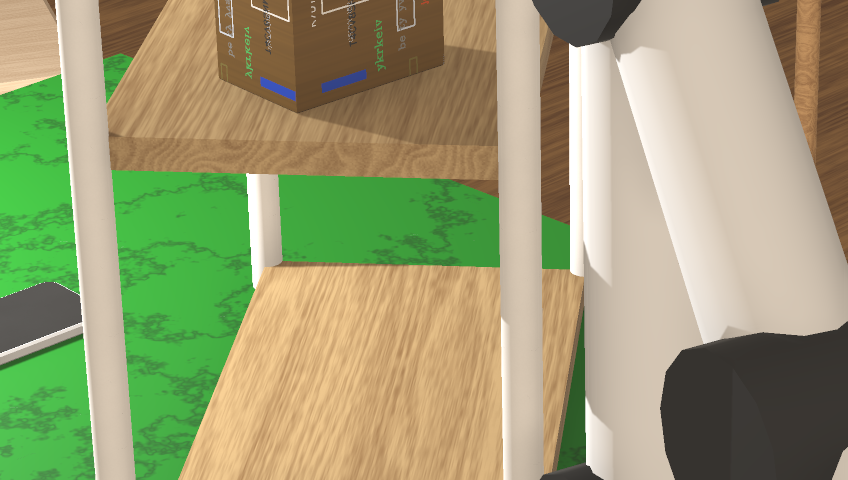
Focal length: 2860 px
Operator: From where this photo was taken, how far away is the point at (481, 370)? Give it in metres. Roughly is fine. Format: JSON
Robot: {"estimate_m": 1.8}
Operator: The point at (135, 123) to the point at (481, 370), how far? Give it in metres. Roughly is fine. Format: JSON
Robot: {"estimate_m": 0.4}
Operator: How far is it from the point at (110, 84) over to the point at (497, 286)? Give it in metres. Roughly is fine. Format: JSON
Robot: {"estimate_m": 0.5}
Operator: Compare the depth of the point at (135, 123) and the point at (497, 286); which is closer to the camera? Format: JSON
Robot: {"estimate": "point at (135, 123)"}
Operator: How far is the point at (285, 355) away from the point at (458, 8)? Give it in metres. Roughly is fine. Format: JSON
Robot: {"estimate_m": 0.3}
